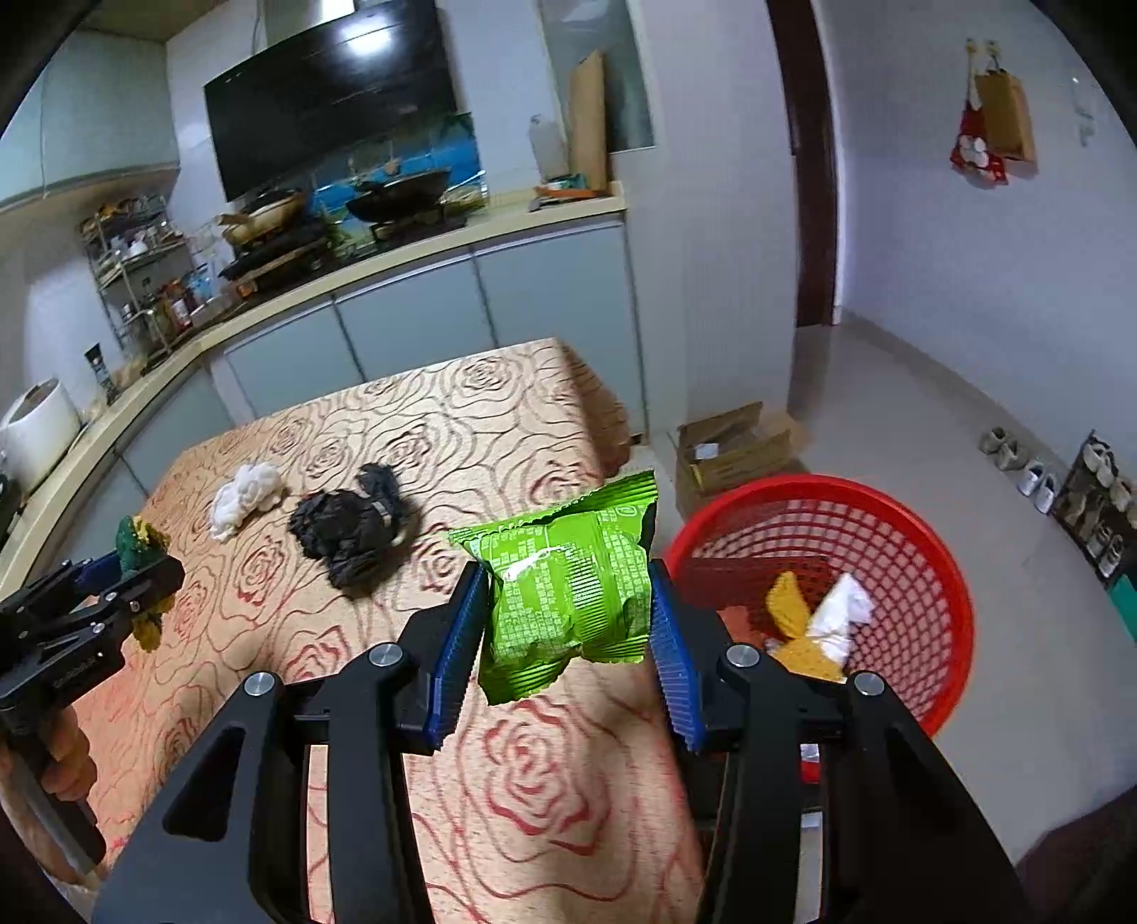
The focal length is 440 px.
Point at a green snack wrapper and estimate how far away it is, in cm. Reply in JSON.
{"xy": [568, 576], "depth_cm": 10.3}
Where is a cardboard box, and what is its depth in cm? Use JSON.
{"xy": [732, 447], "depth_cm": 100.8}
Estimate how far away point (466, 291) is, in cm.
98.7
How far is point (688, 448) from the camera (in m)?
1.06
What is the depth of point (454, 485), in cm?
33.2
